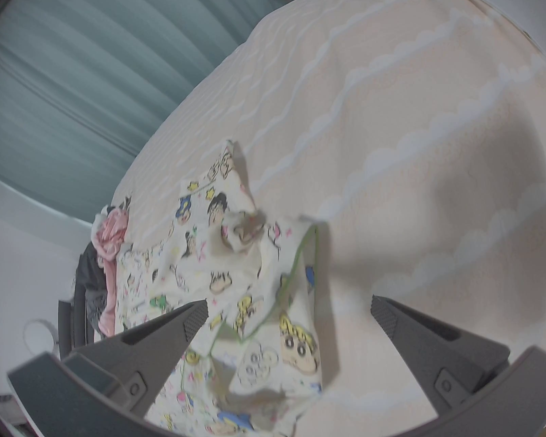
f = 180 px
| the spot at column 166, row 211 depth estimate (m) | 0.376 |
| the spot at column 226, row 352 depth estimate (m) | 0.164 |
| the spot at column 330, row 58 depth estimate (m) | 0.139 |
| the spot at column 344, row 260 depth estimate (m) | 0.124 |
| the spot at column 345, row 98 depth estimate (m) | 0.129 |
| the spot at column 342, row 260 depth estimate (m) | 0.125 |
